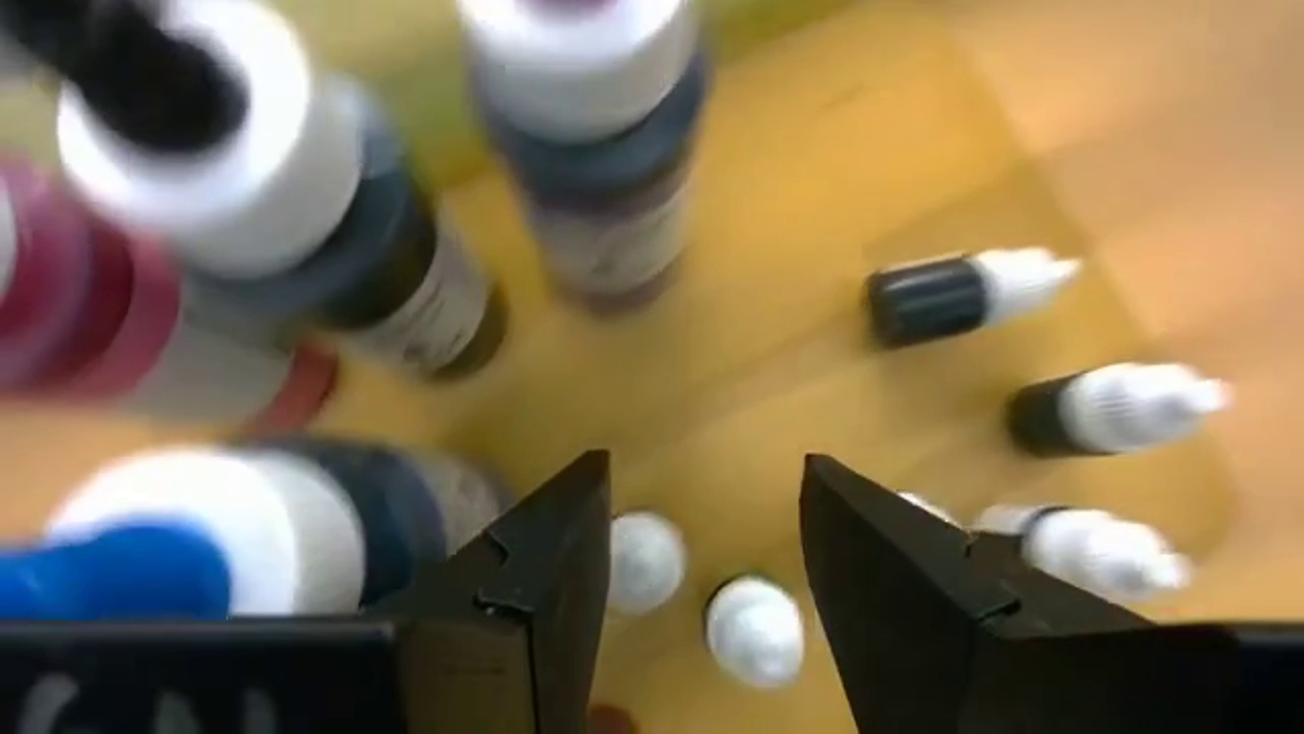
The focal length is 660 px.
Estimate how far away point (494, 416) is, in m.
0.162
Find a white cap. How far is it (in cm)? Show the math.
Location: (754, 614)
Opposite edges: (755, 578), (755, 686)
Span in pixels = 686 - 578 = 108 px
Physical span ≈ 2.0 cm
Distance = focal length × physical span / span in pixels = 660 × 2.0 / 108 = 12.2 cm
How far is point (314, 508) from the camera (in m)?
0.073
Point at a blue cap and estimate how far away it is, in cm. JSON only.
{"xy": [147, 571], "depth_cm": 5.9}
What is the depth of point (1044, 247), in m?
0.171
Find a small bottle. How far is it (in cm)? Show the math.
Location: (1129, 406)
Opposite edges: (1108, 365), (1129, 450)
Span in pixels = √((1129 - 1108)² + (450 - 365)²) = 88 px
Physical span ≈ 1.7 cm
Distance = focal length × physical span / span in pixels = 660 × 1.7 / 88 = 12.8 cm
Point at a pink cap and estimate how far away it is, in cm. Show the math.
Location: (66, 286)
Opposite edges: (66, 192), (66, 376)
Span in pixels = 376 - 192 = 184 px
Physical span ≈ 2.5 cm
Distance = focal length × physical span / span in pixels = 660 × 2.5 / 184 = 9.0 cm
